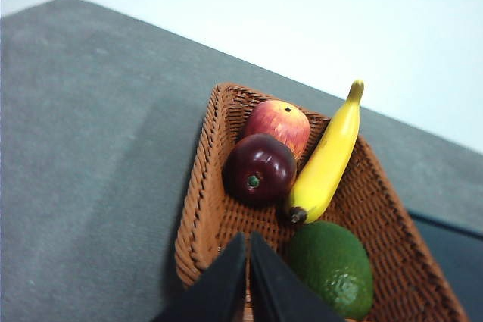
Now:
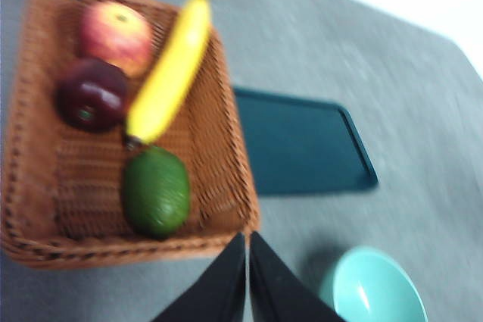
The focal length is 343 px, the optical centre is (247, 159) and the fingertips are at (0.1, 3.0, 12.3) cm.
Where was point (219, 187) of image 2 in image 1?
[395, 286]
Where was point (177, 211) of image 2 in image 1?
[364, 289]
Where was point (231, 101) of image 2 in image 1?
[392, 192]
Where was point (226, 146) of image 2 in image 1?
[396, 237]
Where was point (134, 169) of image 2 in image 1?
[305, 236]
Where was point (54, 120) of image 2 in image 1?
[220, 189]
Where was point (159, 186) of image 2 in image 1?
[341, 255]
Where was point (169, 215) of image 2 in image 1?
[355, 291]
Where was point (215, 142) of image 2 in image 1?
[379, 234]
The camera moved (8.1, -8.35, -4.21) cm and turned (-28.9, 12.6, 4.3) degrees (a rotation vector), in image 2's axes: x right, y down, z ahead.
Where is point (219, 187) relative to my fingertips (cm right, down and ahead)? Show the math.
Match in image 1: (395, 286)
Lens distortion: small
Without the rotation = (395, 286) rotated by (28.9, -12.6, -4.3) degrees = (308, 97)
Disparity in y = 97 − 187 = -90 px
Pixels from centre = 97 − 159 = -62 px
Depth = (focal length × move down − pixels from centre × move ahead) ÷ disparity = (343 × (-8.35) − (-62) × (-4.21)) ÷ (-90) = (-2864.05 − 261.02) ÷ (-90) = -3125.07 ÷ (-90) = 34.7 cm
Right of the camera = (x − centre x) × depth ÷ focal length = (219 − 247) × 34.7 ÷ 343 = -2.8 cm
Down from the camera = (y − centre y) × depth ÷ focal length = (187 − 159) × 34.7 ÷ 343 = 2.8 cm
Offset = (right, down, depth) − fingertips = (-2.8, 2.8, 34.7) − (0.1, 3.0, 12.3) = (-2.9, -0.2, 22.4) cm
If I closed now, would that point be between the fingertips? no
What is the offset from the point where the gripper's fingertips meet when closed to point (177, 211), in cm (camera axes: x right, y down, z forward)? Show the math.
Match in image 1: (364, 289)
Lens distortion: small
Without the rotation = (364, 289) rotated by (28.9, -12.6, -4.3) degrees = (282, 102)
Disparity in y = 102 − 211 = -109 px
Pixels from centre = 102 − 159 = -57 px
Depth = (focal length × move down − pixels from centre × move ahead) ÷ disparity = (343 × (-8.35) − (-57) × (-4.21)) ÷ (-109) = (-2864.05 − 239.97) ÷ (-109) = -3104.02 ÷ (-109) = 28.5 cm
Right of the camera = (x − centre x) × depth ÷ focal length = (177 − 247) × 28.5 ÷ 343 = -5.8 cm
Down from the camera = (y − centre y) × depth ÷ focal length = (211 − 159) × 28.5 ÷ 343 = 4.3 cm
Offset = (right, down, depth) − fingertips = (-5.8, 4.3, 28.5) − (0.1, 3.0, 12.3) = (-5.9, 1.3, 16.2) cm
If I closed now, would that point be between the fingertips? no
